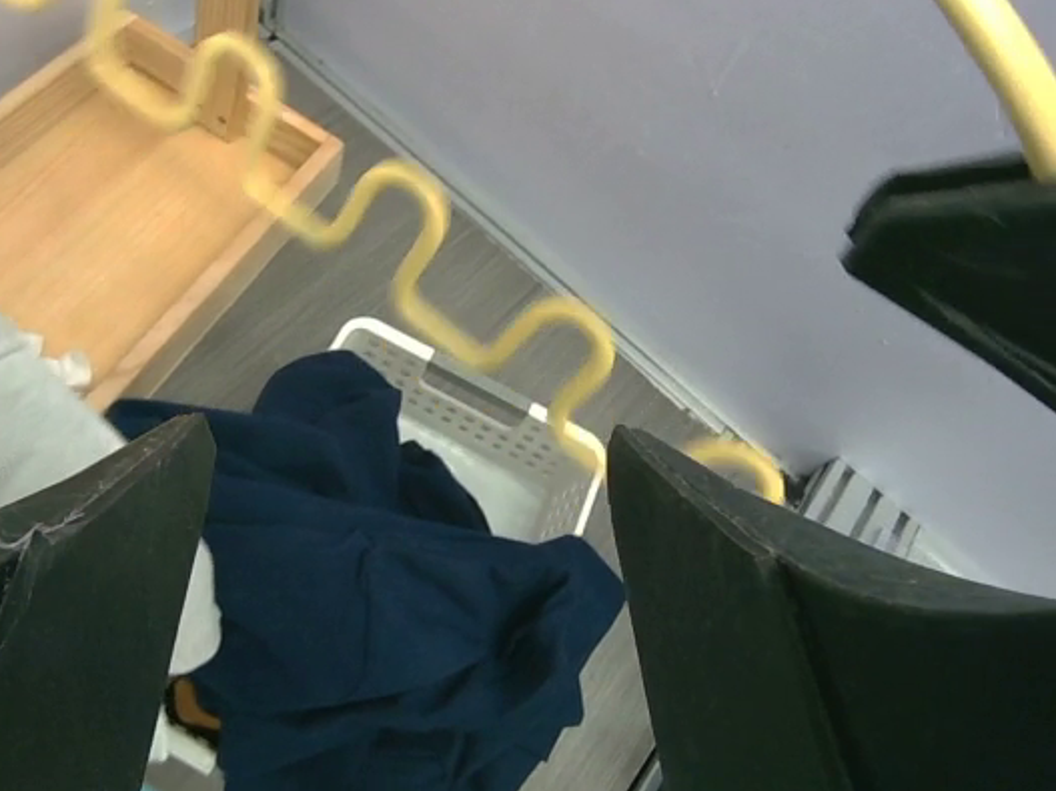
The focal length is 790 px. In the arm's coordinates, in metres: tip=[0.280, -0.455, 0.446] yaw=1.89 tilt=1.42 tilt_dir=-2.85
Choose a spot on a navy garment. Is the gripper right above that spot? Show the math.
Navy garment: at (389, 683)
Spot straight below the gripper: (293, 651)
Gap right in the image: about 0.049 m
Gap up in the image: about -0.008 m
Image right, in the arm's axes = (cos(yaw), sin(yaw)) = (cos(1.89), sin(1.89)) = (-0.314, 0.949)
Image up, in the arm's axes = (-sin(yaw), cos(yaw)) = (-0.949, -0.314)
Move = gap right * image right + gap up * image up = 0.049 * (-0.314, 0.949) + (-0.008) * (-0.949, -0.314) = (-0.008, 0.049) m
Goal = tip + move = (0.280, -0.455) + (-0.008, 0.049) = (0.272, -0.406) m
Distance to move = sqrt((-0.008)^2 + 0.049^2) = 0.050 m
Lined up (within 0.02 m)? 0.050 >= 0.02, so no
